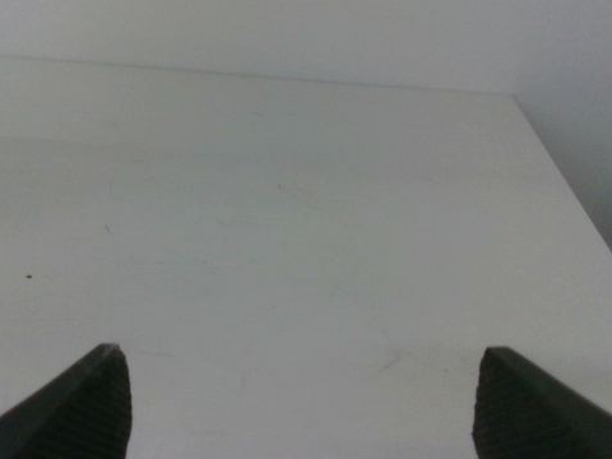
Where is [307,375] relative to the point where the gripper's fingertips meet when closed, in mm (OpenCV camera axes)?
(0, 43, 175)

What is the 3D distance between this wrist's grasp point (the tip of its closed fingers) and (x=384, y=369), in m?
0.193

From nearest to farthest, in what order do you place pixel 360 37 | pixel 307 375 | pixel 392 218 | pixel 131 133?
pixel 307 375, pixel 392 218, pixel 131 133, pixel 360 37

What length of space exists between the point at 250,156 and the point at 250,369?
0.719 ft

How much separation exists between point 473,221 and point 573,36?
28.4 cm

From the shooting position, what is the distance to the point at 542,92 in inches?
24.25

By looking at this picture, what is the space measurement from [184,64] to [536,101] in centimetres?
37.1

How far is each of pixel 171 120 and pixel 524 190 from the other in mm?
301

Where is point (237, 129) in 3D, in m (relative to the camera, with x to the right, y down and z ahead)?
(-0.060, -0.088, 0.506)

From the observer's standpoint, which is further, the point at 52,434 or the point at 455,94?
the point at 455,94

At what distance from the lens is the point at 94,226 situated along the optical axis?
0.374 metres

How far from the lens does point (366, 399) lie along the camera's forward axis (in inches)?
11.29

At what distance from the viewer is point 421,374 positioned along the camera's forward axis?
30.3 centimetres

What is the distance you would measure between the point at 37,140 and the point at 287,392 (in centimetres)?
30.7

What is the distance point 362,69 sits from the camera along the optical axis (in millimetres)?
604

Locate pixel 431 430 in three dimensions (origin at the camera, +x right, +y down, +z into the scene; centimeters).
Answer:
(5.9, 9.5, 27.7)

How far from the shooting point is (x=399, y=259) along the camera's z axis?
1.237 feet

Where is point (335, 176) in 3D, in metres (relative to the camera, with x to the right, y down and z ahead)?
(0.023, -0.042, 0.454)

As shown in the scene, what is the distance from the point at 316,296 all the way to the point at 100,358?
0.241 metres

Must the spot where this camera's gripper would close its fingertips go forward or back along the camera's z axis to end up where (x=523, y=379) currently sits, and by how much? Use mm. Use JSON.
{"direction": "back", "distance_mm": 18}

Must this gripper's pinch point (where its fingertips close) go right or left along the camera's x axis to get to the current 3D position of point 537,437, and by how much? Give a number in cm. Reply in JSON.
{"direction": "right", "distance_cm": 3.6}

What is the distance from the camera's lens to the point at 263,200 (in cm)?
41.7

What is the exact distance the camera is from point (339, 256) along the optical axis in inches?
14.72

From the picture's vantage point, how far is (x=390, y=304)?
34.2 cm

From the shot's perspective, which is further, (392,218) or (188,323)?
(392,218)

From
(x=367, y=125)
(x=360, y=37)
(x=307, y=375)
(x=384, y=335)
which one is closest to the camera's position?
(x=307, y=375)
